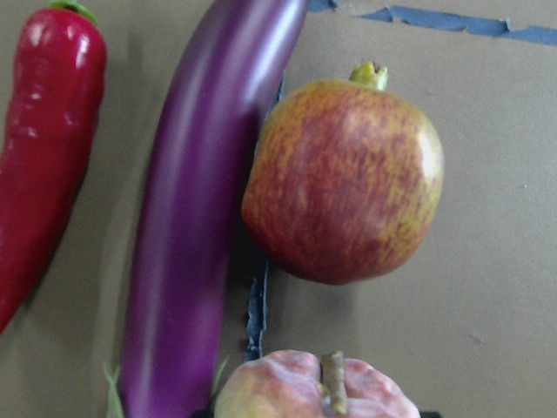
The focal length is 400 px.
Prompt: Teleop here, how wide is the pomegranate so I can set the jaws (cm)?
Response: 7.3

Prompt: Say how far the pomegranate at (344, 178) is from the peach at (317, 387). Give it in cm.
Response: 6.7

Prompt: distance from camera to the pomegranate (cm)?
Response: 12.3

